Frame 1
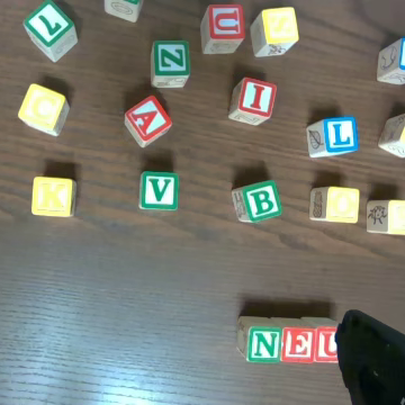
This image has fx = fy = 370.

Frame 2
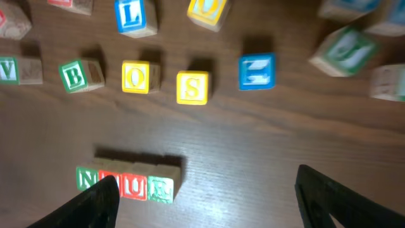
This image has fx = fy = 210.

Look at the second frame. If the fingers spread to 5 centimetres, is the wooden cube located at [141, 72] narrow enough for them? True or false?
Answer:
true
